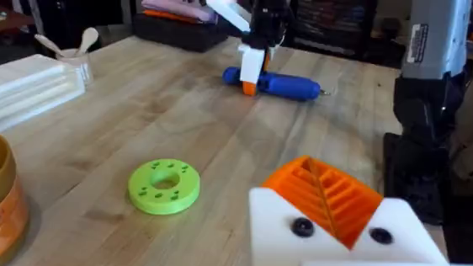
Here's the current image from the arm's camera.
[INFO] required jaw opening for the lime-green disc: 8.7 cm
[INFO] camera-to-lime-green disc distance: 40.1 cm
[INFO] measured depth of the blue screwdriver: 63.4 cm
[INFO] distance the blue screwdriver at (294, 87) to the lime-green disc at (163, 186): 36.6 cm
